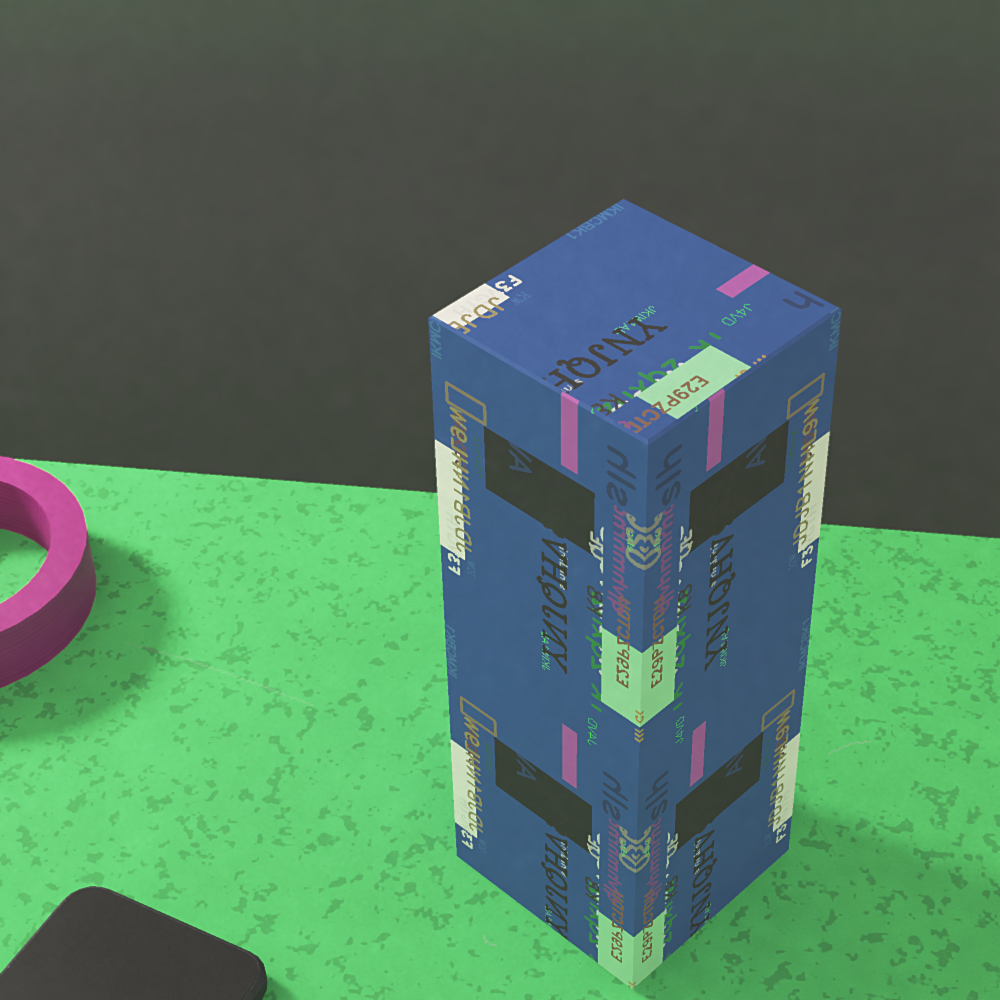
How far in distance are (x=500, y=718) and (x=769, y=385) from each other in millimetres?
137

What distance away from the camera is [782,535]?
580mm

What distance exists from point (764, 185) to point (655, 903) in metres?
0.420

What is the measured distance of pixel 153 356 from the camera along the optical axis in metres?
1.072

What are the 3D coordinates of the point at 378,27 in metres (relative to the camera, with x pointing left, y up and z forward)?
(0.051, 0.199, 0.936)

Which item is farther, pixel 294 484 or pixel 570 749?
pixel 294 484

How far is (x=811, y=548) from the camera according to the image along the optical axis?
59.6 cm

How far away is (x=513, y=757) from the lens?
24.65 inches

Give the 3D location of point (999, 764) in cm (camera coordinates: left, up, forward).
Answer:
(-15.9, -8.4, 70.7)

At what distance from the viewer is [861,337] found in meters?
1.004

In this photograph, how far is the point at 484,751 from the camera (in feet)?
2.088

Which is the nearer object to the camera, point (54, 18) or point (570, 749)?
point (570, 749)

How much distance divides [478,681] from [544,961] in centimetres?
9.3

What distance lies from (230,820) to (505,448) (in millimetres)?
202

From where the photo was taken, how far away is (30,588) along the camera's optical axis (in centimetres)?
74.3

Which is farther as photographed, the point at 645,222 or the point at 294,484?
the point at 294,484

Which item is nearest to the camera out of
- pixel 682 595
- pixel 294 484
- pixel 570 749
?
pixel 682 595

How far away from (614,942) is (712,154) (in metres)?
0.422

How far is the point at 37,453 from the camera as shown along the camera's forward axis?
112.5 centimetres

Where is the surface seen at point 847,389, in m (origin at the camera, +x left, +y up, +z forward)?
(-0.160, 0.051, 1.024)

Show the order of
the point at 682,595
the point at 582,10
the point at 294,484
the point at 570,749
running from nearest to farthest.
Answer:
the point at 682,595, the point at 570,749, the point at 294,484, the point at 582,10

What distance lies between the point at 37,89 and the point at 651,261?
499 millimetres

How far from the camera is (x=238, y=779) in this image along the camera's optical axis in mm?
709
